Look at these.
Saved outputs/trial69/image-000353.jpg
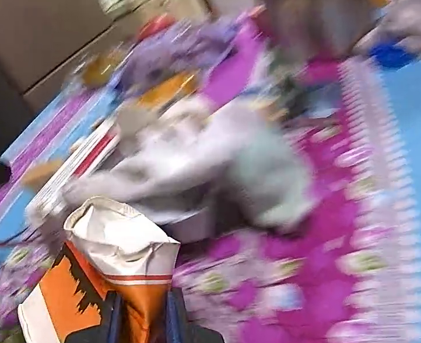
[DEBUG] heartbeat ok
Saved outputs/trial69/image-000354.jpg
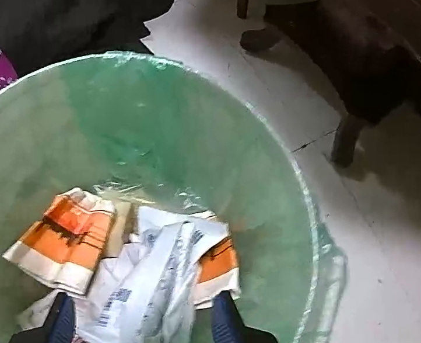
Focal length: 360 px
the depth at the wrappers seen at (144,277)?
about 25.6cm

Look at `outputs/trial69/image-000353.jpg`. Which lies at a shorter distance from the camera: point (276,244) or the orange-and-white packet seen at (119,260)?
the orange-and-white packet seen at (119,260)

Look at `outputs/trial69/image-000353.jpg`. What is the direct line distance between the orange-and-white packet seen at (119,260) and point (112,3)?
about 264.4cm

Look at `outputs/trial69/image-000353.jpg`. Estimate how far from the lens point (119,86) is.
about 50.0cm

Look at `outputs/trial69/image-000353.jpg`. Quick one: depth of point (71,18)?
about 105.1cm

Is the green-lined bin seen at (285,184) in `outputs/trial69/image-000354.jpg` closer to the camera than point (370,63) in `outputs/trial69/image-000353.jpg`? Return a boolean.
true

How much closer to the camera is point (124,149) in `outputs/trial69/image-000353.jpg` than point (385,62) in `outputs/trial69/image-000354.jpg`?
72.4cm

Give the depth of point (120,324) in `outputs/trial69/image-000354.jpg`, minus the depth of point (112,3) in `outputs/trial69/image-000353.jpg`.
-211.9cm

